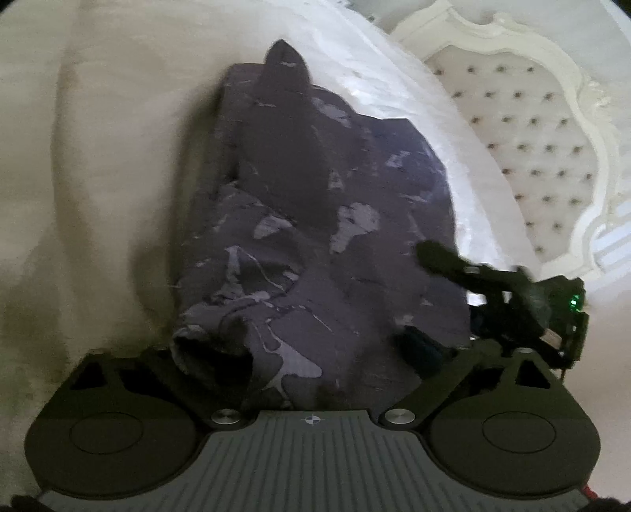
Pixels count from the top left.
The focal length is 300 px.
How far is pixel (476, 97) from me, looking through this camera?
43.7 inches.

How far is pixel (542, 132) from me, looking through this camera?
38.6 inches.

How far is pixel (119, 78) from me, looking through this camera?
4.1 inches.

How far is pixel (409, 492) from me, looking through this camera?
1.6 inches.

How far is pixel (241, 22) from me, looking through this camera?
8.3 inches.

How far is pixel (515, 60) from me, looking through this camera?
35.7 inches.

